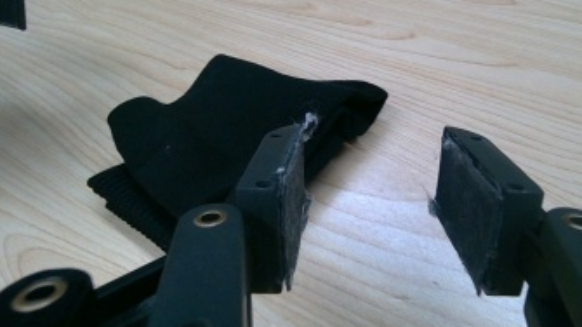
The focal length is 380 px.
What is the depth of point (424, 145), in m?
0.191
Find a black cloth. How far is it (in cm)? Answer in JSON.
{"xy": [186, 140], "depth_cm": 16.4}
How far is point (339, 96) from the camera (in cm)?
17.3
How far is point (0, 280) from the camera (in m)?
0.168
